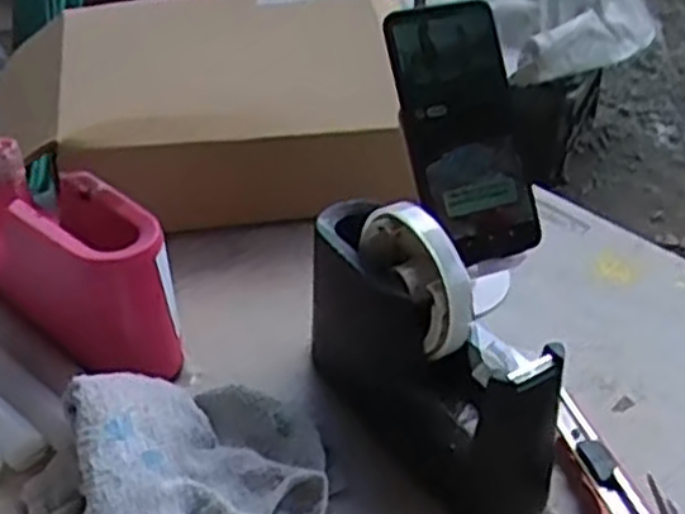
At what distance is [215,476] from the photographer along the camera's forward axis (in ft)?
1.533

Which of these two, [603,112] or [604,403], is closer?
[604,403]

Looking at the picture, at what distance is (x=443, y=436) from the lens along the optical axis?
1.474 feet

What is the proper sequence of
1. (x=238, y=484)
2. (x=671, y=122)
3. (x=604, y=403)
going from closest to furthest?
(x=238, y=484), (x=604, y=403), (x=671, y=122)

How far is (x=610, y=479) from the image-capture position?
451 millimetres

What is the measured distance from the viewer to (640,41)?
2.216 meters

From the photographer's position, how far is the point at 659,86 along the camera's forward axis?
106.11 inches

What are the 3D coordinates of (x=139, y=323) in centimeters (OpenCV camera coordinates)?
(-11.6, 3.8, 50.1)

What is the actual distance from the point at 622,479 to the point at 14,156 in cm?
43.2

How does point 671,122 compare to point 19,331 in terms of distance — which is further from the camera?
point 671,122

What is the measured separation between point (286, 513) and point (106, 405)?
0.107m

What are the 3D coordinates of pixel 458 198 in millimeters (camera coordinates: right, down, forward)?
(73, -37, 545)

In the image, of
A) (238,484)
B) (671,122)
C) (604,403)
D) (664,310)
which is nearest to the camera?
(238,484)

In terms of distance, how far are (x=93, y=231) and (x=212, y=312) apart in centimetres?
11.4

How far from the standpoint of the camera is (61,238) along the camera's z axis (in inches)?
19.30

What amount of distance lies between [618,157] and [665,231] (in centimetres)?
33.0

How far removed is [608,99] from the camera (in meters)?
2.694

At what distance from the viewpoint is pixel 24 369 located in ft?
1.741

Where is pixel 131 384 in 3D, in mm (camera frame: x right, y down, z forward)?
(-112, 68, 466)

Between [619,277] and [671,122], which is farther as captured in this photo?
[671,122]

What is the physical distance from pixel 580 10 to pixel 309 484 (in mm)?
1890

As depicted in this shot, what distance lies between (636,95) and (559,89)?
2.829 feet

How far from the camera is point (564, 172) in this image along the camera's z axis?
219.8 centimetres
